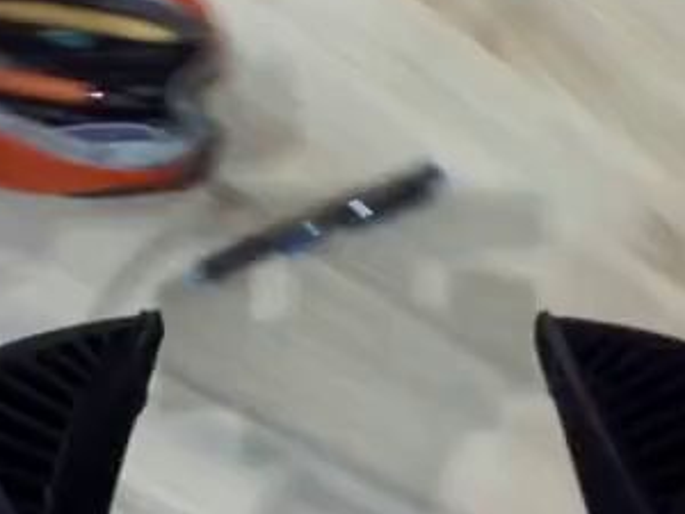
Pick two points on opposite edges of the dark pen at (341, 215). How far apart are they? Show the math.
Physical span ≈ 13.9 cm
Endpoints: (189, 277), (443, 175)
Apparent span = √((443 − 189)² + (277 − 175)²) = 274 px
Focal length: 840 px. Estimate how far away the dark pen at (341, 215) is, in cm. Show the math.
Distance = focal length × physical span / apparent span = 840 × 13.9 / 274 = 42.6 cm
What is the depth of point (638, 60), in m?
0.442
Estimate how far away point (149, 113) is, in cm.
37.1
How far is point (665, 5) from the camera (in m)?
0.442
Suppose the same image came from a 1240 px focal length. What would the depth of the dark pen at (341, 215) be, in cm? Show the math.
Distance = focal length × physical span / apparent span = 1240 × 13.9 / 274 = 62.9 cm
